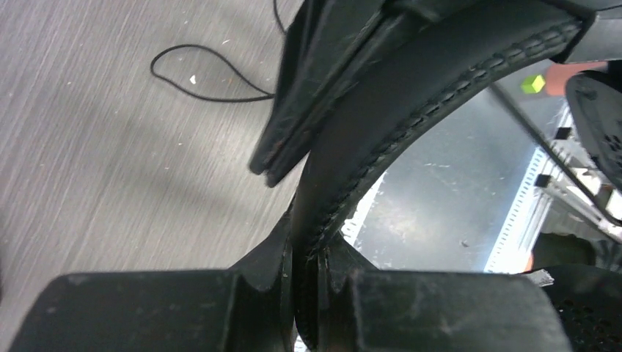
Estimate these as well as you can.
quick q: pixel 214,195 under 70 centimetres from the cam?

yes

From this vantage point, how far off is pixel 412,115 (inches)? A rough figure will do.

3 inches

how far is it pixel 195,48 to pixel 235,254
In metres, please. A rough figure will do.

0.28 metres

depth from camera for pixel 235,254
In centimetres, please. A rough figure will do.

46 centimetres

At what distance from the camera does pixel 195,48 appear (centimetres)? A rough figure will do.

40 centimetres

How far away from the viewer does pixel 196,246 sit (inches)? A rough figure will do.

17 inches

